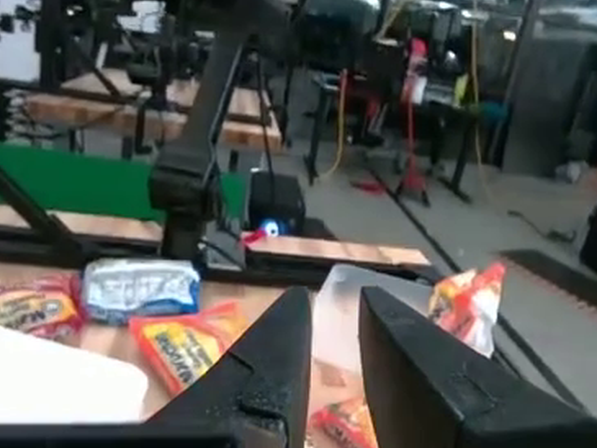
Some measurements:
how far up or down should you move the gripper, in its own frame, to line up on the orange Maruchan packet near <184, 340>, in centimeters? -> 22.8 centimeters down
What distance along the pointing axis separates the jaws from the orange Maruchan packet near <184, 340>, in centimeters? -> about 34.9 centimeters
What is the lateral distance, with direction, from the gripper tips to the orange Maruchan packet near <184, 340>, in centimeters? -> 12.0 centimeters to the left
